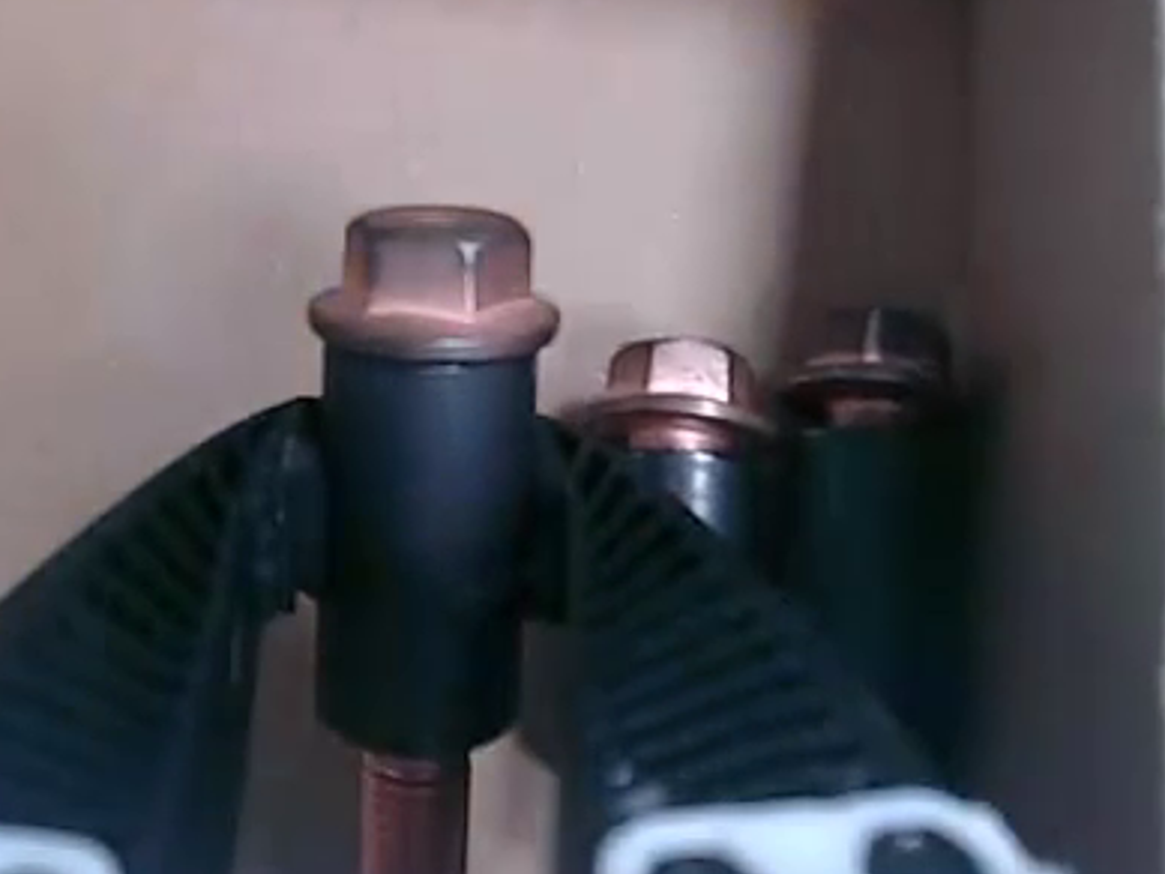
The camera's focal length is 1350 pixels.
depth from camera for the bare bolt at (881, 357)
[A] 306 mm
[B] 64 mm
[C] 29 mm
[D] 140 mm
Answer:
D
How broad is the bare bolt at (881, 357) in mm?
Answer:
15 mm
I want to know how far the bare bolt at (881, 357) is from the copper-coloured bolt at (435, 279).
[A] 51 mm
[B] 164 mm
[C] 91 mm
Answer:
A
